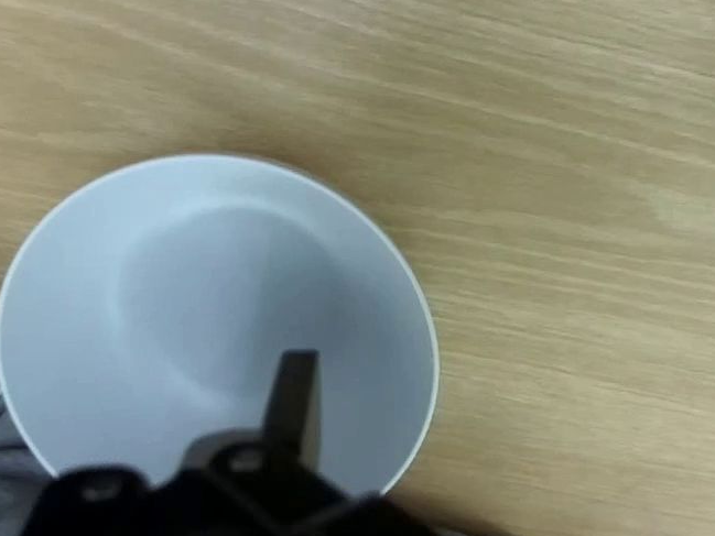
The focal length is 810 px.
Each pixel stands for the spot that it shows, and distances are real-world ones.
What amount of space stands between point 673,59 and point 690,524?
0.238 metres

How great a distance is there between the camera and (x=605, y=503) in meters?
0.410

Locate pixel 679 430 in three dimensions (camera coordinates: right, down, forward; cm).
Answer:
(15.9, 8.1, 39.3)

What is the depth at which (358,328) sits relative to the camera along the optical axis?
0.364m

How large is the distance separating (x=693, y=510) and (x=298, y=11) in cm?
31.2

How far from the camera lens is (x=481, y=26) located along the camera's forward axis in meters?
0.329

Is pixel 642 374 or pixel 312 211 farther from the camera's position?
pixel 642 374

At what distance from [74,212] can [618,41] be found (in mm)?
224

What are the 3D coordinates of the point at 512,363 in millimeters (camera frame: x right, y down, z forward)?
(75, 46, 383)

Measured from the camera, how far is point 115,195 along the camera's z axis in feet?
1.019

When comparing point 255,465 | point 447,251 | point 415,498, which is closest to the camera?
point 255,465

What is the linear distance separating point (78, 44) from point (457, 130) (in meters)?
0.160

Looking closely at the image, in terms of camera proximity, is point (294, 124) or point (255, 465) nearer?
point (255, 465)

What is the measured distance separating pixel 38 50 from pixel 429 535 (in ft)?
1.011

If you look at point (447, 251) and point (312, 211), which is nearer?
point (312, 211)

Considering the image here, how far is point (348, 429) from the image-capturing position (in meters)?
0.362

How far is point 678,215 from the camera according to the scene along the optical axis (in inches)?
13.91

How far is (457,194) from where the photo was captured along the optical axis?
0.354m

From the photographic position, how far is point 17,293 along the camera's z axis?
12.04 inches

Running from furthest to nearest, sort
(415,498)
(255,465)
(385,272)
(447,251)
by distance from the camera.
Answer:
(415,498), (447,251), (385,272), (255,465)

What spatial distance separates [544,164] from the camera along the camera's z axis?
348mm

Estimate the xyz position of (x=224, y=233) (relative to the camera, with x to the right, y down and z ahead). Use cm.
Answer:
(-5.8, -1.5, 35.4)

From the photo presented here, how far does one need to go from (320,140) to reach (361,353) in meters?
0.096
